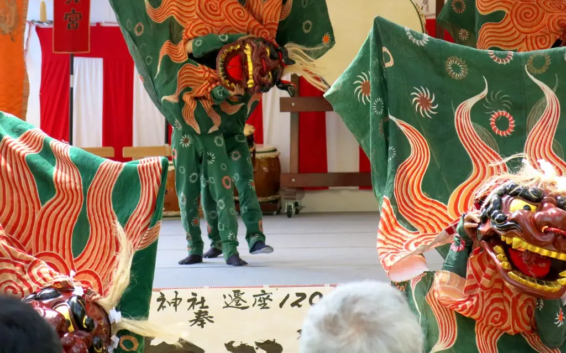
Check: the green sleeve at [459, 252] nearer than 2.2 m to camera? no
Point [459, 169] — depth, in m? 4.19
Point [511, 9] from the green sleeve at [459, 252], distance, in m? 1.96
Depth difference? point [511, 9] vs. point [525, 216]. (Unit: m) 1.71
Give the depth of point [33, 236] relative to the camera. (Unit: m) 3.98
